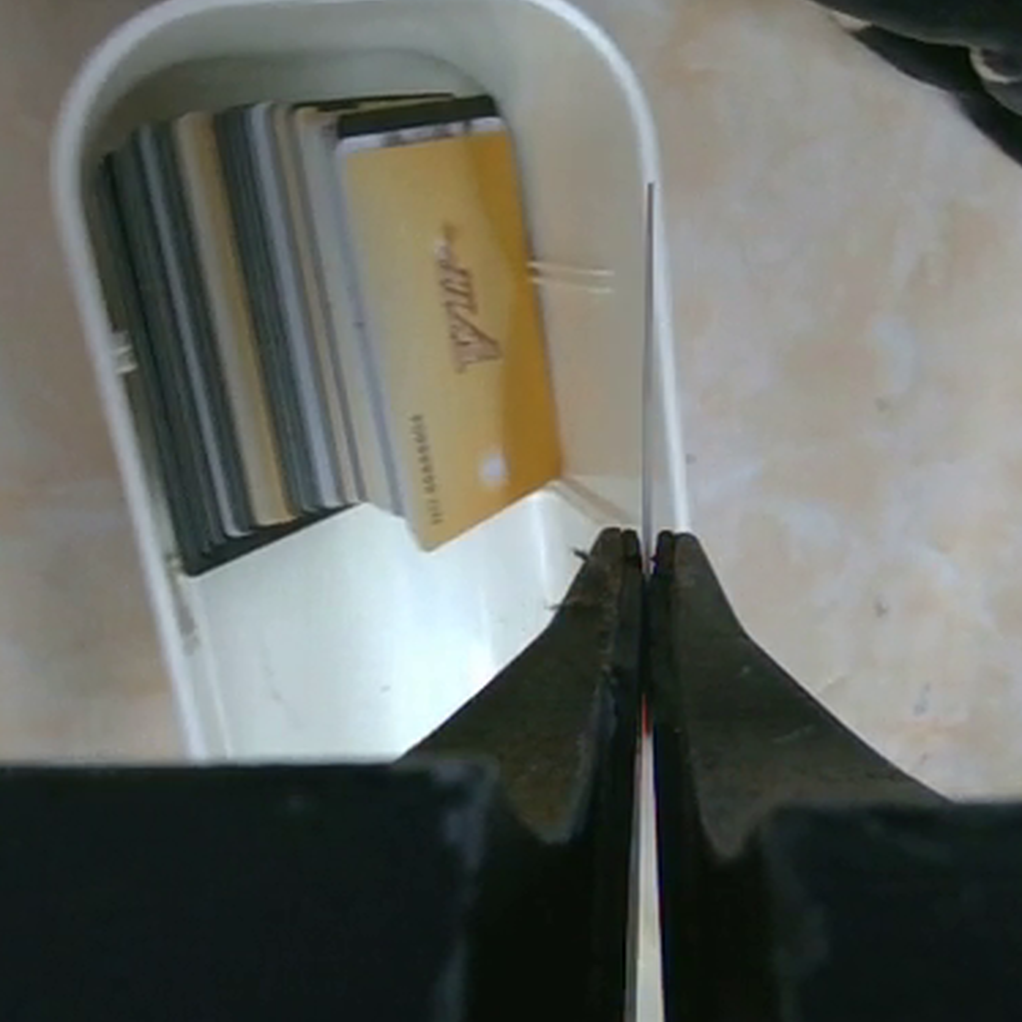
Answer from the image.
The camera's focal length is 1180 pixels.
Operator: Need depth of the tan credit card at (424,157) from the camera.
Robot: The camera is 25.0 centimetres from the tan credit card at (424,157).
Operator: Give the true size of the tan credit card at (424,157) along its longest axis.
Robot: close to 9.2 centimetres
